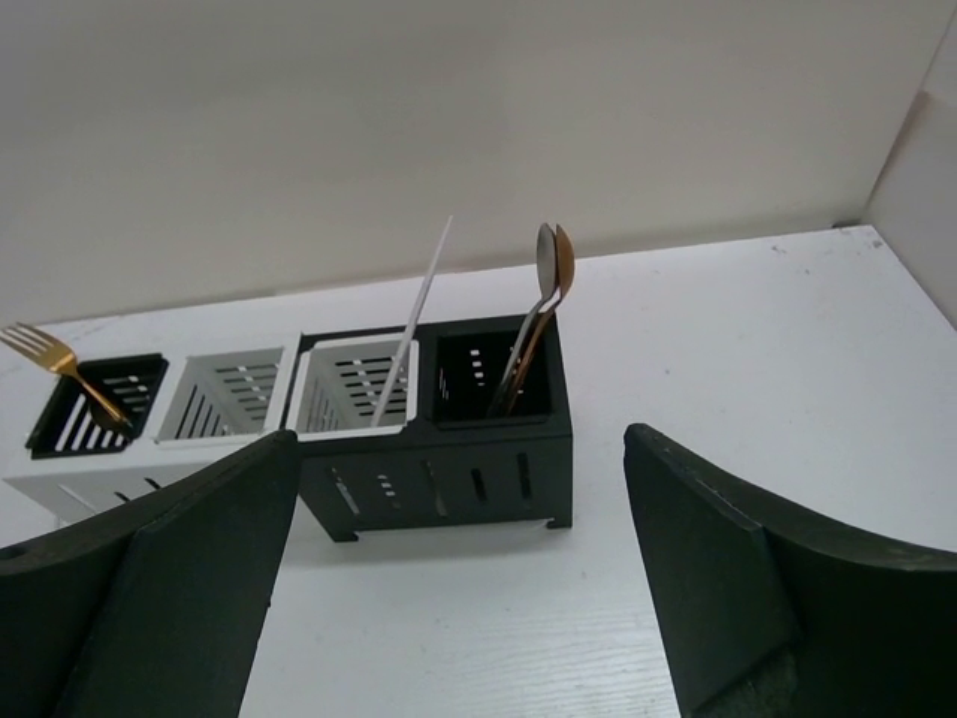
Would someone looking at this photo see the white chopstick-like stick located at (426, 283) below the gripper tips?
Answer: No.
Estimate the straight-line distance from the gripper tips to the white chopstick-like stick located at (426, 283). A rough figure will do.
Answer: About 26 centimetres.
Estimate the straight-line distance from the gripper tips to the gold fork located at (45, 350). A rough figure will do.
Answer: About 42 centimetres.
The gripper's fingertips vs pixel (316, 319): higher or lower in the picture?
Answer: Lower.
